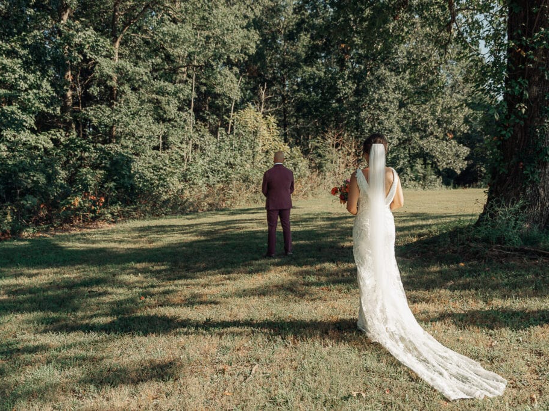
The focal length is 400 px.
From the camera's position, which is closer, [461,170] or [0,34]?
[0,34]

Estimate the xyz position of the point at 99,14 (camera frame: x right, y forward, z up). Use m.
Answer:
(-7.67, 17.50, 8.39)

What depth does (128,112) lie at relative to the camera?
16.6 m

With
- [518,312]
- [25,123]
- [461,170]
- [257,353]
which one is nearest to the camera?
[257,353]

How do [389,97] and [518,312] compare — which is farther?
[389,97]

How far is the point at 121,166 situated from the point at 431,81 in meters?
11.8

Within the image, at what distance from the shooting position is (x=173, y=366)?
145 inches

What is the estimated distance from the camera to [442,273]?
6459 mm

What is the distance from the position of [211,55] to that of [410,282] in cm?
1766

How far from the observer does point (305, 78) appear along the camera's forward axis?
3051cm

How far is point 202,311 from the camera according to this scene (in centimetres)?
517

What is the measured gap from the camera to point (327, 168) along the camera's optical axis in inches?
949

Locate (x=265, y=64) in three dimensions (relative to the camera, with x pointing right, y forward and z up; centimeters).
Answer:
(-70, 3073, 1087)

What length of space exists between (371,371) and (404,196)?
2113 cm

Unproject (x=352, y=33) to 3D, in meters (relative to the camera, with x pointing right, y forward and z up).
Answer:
(1.95, 10.02, 4.33)

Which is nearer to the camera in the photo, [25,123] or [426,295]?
[426,295]

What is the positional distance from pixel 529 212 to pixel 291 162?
669 inches

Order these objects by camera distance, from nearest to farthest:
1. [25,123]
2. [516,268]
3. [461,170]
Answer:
[516,268], [25,123], [461,170]

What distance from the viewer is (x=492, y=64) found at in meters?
7.72

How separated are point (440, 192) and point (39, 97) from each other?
23010 millimetres

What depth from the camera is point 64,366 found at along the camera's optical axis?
374 cm

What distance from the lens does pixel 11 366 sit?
376cm

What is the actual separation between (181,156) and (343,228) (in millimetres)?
10401
